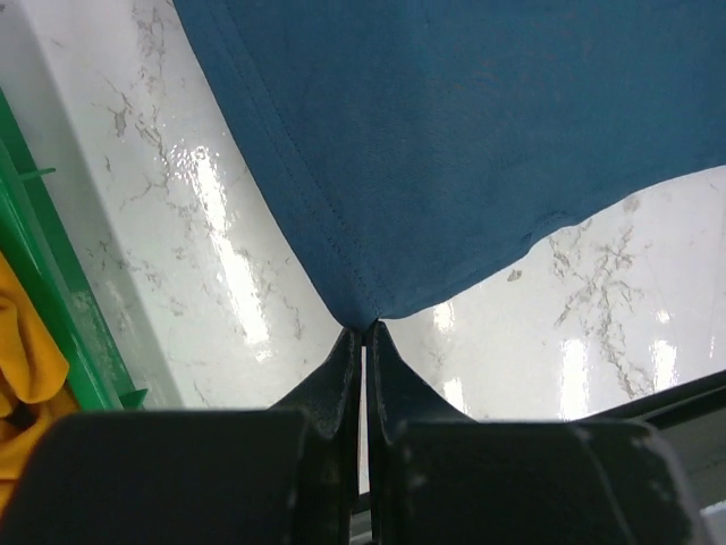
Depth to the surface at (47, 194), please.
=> Approximately 21.3 cm.
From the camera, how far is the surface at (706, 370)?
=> Approximately 36.8 cm.
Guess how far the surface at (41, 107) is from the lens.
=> Approximately 20.4 cm.
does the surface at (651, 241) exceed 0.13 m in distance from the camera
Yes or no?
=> Yes.
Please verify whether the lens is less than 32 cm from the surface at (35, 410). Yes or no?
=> Yes.
